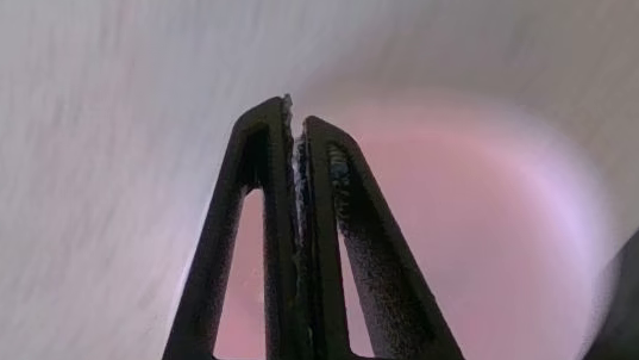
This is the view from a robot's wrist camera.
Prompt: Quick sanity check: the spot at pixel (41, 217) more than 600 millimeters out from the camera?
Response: Nope.

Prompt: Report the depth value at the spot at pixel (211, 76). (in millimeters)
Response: 228 millimeters.

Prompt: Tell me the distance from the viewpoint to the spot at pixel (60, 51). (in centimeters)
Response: 21.2 centimeters.

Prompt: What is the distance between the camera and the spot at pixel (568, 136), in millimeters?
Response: 272 millimeters.

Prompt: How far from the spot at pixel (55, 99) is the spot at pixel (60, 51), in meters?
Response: 0.015 meters.

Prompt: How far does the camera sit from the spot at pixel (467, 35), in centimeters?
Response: 24.6 centimeters.

